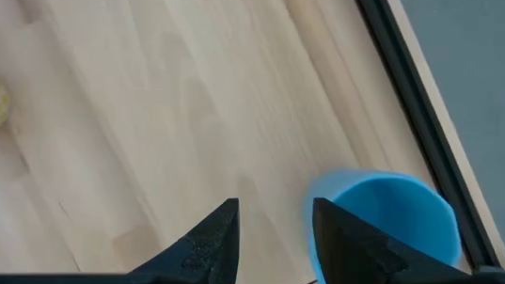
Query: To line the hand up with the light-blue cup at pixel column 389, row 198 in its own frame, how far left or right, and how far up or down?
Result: Right by 9.9 centimeters, down by 5.9 centimeters
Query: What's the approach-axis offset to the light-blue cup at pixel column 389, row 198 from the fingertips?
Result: 11.8 centimeters
